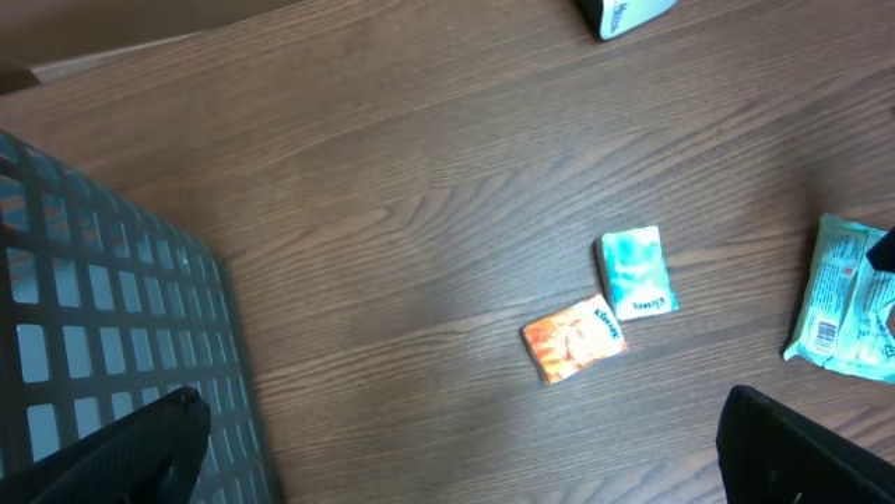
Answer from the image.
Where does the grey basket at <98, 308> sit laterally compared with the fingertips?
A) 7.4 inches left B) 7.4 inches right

A

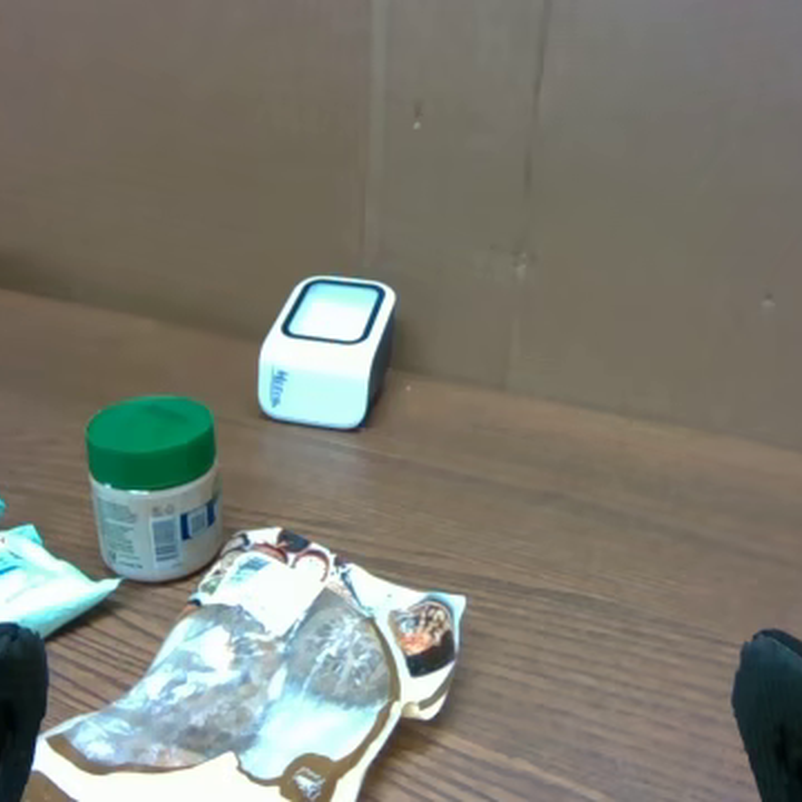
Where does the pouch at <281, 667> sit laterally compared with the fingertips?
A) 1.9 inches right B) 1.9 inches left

B

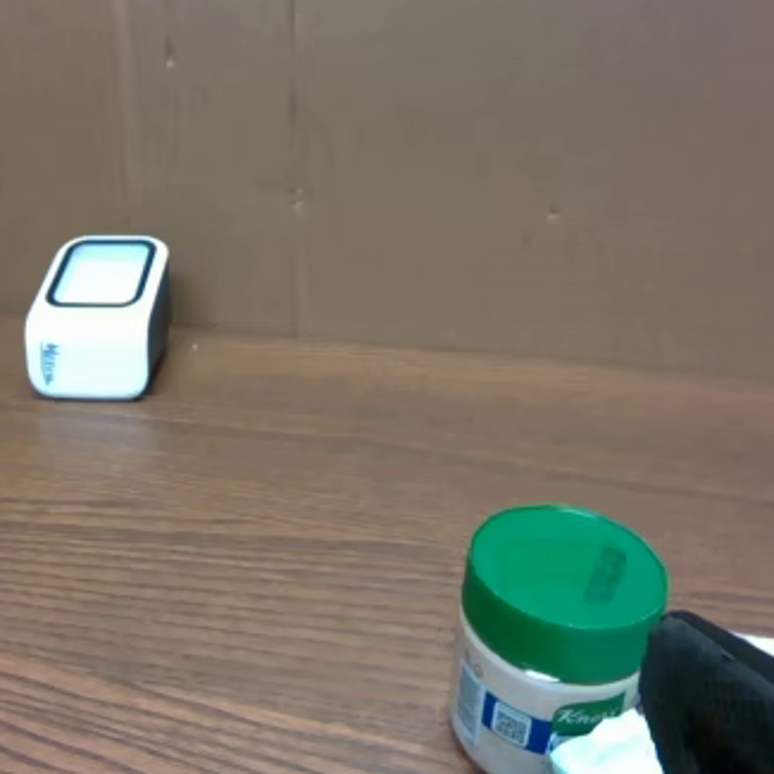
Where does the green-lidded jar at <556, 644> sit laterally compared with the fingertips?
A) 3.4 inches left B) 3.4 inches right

B

